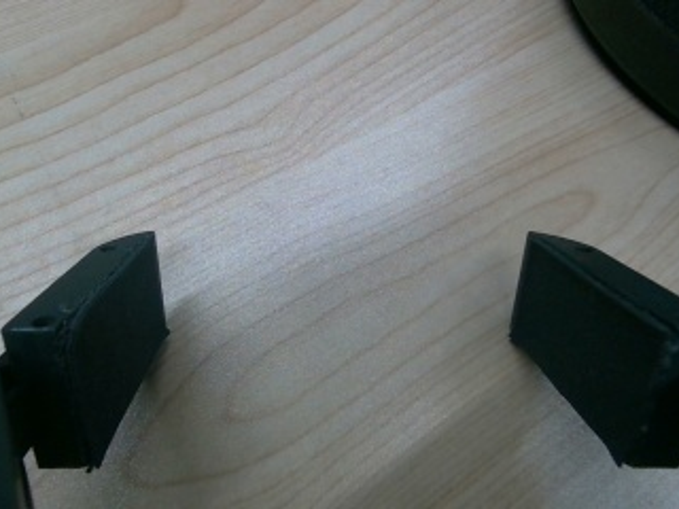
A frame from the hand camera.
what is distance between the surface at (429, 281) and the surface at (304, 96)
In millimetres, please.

64 mm

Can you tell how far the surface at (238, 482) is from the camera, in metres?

0.09 m

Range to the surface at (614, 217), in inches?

5 in

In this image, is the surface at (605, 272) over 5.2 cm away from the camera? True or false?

true

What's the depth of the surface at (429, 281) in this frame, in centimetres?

11 cm

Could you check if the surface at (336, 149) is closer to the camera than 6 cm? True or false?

false

